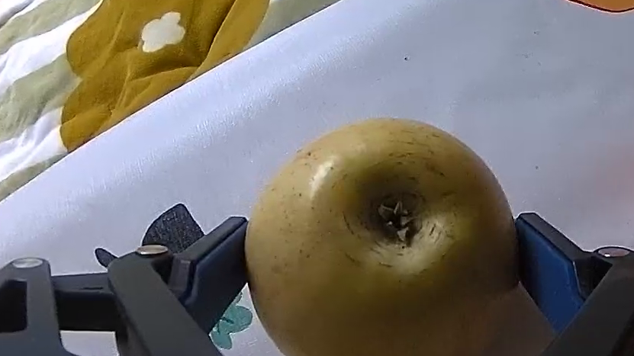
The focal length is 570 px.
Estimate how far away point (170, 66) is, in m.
0.53
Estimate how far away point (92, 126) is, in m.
0.51
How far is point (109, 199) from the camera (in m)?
0.21
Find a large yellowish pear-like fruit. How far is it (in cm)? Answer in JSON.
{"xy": [382, 238], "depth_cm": 11.7}
